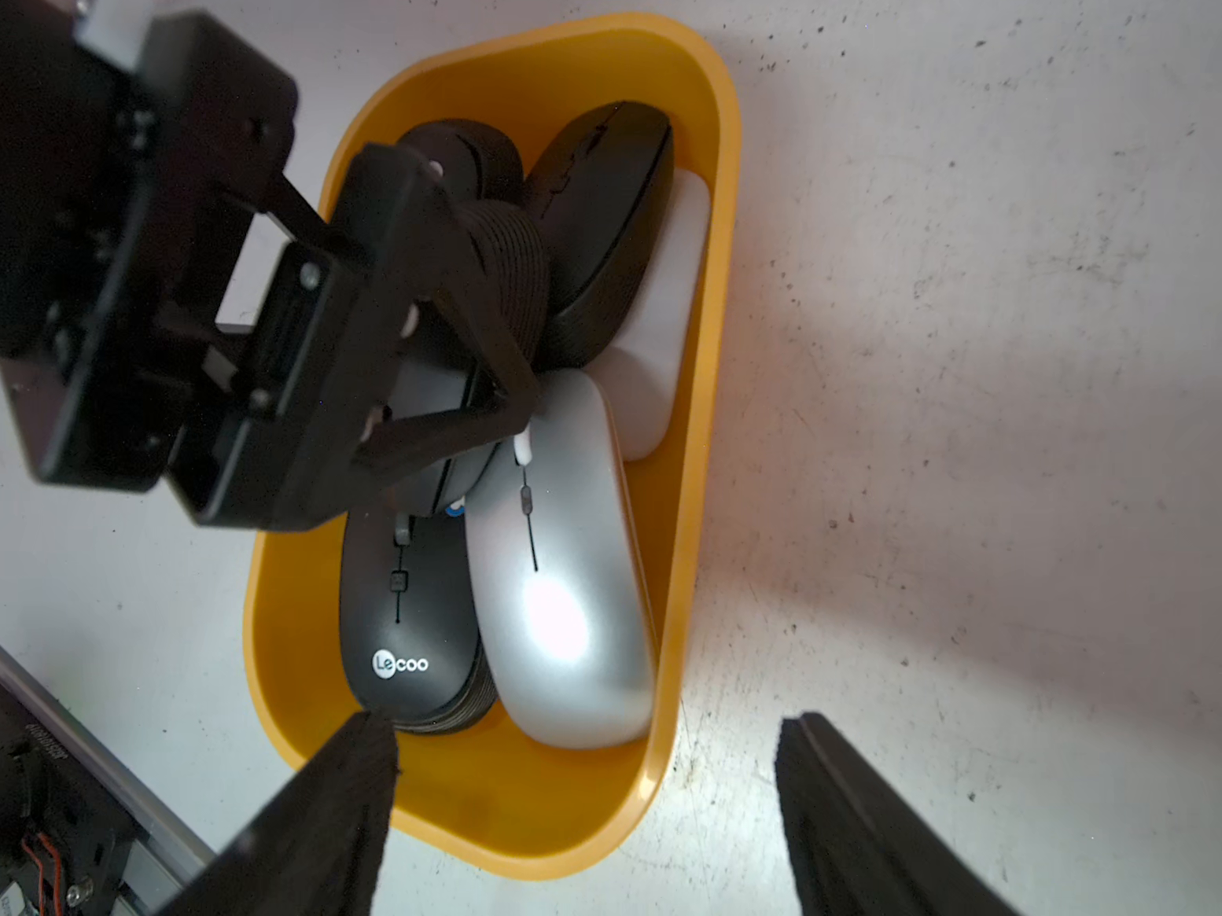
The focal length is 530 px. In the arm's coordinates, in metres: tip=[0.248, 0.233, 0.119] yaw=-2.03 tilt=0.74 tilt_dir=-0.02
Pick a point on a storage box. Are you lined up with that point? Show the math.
Storage box: at (519, 840)
Where the gripper would land if it went straight down: (675, 680)
Error right in the image: about -0.049 m
Error up in the image: about -0.046 m
Image right, in the arm's axes = (cos(yaw), sin(yaw)) = (cos(-2.03), sin(-2.03)) = (-0.443, -0.896)
Image up, in the arm's axes = (-sin(yaw), cos(yaw)) = (0.896, -0.443)
Move = error right * image right + error up * image up = -0.049 * (-0.443, -0.896) + (-0.046) * (0.896, -0.443) = (-0.020, 0.064) m
Goal = tip + move = (0.248, 0.233) + (-0.020, 0.064) = (0.228, 0.297) m
Length of the move = sqrt((-0.020)^2 + 0.064^2) = 0.067 m
Lined up (within 0.02 m)? 0.067 >= 0.02, so no
